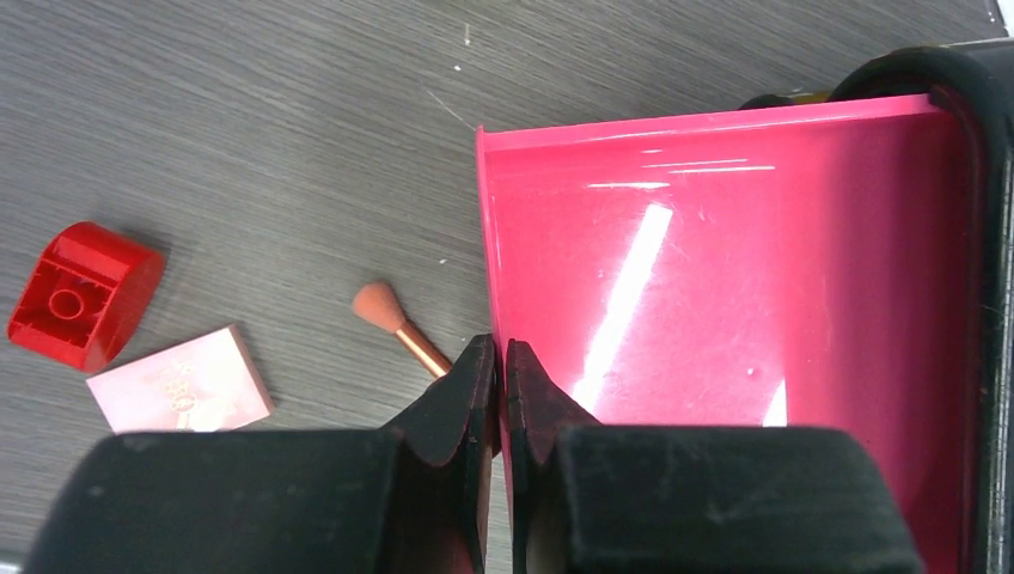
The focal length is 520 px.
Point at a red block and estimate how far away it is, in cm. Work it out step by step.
Pixel: (84, 293)
Endpoints: (55, 360), (116, 233)
Size in pixels = sqrt((116 - 55)**2 + (360 - 233)**2) = 141 px
True size ~ 6.1 cm
Depth = focal length * true size / size in pixels = 520 * 6.1 / 141 = 22.5 cm
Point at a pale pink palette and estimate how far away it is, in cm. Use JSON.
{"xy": [179, 380], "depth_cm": 26.1}
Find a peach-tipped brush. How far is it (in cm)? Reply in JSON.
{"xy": [392, 321], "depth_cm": 27.7}
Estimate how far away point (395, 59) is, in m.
0.264
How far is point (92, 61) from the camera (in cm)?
24.3
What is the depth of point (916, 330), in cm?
16.2
